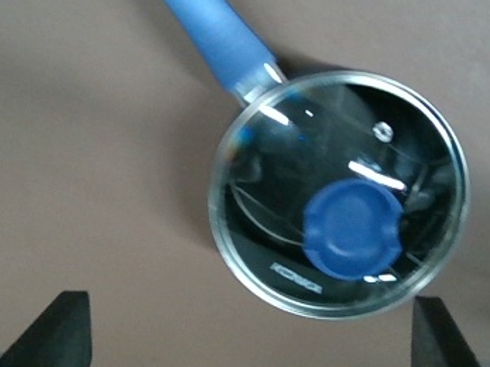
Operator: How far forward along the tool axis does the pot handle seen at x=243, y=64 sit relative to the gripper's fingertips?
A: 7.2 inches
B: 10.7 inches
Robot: A: 7.2 inches
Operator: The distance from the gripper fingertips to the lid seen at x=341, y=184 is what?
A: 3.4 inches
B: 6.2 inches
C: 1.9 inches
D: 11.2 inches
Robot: B: 6.2 inches
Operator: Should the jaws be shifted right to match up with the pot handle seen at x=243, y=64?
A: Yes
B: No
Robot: B: No
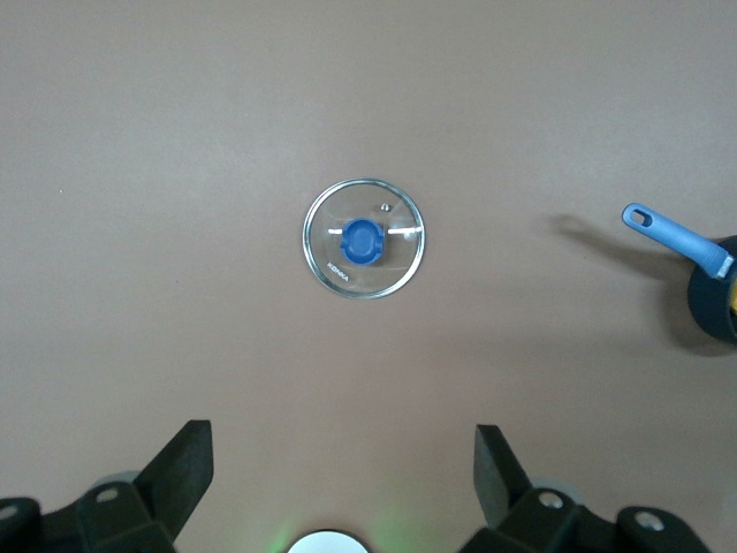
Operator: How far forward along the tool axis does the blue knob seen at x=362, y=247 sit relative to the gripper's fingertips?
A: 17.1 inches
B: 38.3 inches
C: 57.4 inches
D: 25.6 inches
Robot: A: 17.1 inches
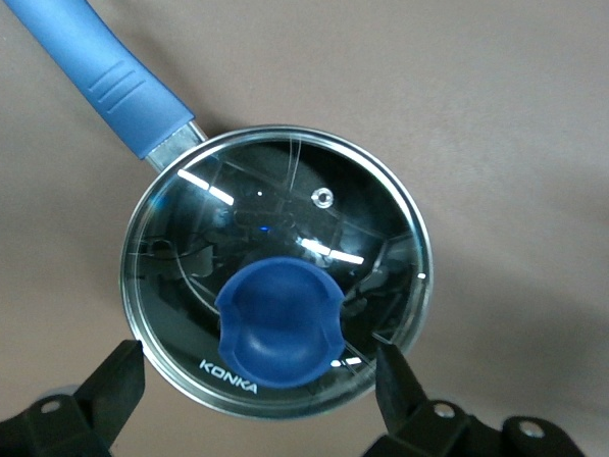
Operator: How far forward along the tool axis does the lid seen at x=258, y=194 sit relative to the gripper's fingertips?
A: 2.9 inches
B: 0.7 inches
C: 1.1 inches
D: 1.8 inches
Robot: A: 2.9 inches
